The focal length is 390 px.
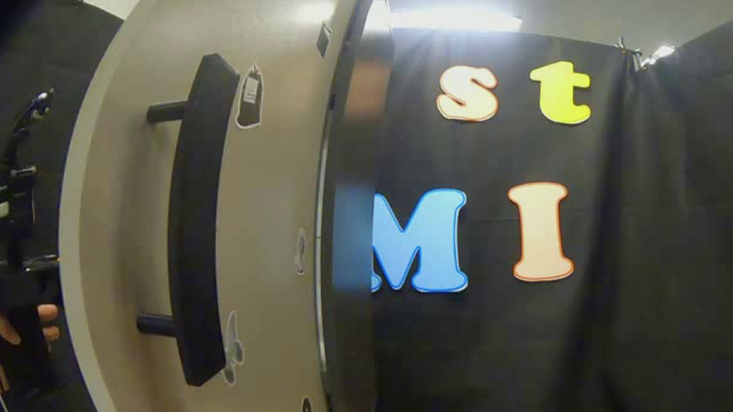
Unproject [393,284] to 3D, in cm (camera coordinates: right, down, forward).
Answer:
(6.7, 22.7, 95.9)

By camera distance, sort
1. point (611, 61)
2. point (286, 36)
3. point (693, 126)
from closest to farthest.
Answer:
1. point (286, 36)
2. point (693, 126)
3. point (611, 61)

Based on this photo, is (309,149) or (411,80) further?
(411,80)

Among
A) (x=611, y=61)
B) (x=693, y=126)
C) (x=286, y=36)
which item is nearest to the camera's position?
(x=286, y=36)

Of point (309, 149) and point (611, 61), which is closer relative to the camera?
point (309, 149)

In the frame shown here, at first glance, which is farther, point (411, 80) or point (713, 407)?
point (411, 80)

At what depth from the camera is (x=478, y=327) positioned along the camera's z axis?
2.894ft

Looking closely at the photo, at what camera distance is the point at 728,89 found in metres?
0.56

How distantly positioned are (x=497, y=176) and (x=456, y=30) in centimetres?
64.5

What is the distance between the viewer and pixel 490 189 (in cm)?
97.2

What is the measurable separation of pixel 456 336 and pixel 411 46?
1.03 metres

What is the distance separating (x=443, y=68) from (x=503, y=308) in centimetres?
84.1

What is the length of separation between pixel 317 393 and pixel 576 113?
1070 millimetres

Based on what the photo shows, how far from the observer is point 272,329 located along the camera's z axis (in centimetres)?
31.5

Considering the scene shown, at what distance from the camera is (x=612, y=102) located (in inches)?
38.41

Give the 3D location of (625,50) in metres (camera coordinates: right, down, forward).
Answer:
(0.835, -0.692, 1.029)

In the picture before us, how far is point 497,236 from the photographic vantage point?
93.1cm

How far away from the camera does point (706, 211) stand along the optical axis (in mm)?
585

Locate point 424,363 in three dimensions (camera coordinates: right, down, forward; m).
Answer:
(0.130, 0.458, 0.894)

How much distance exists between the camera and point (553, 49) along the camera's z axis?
1.08m

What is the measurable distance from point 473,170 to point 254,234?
0.81m

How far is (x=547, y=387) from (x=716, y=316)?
1.626 feet

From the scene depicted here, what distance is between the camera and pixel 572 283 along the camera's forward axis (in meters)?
0.85
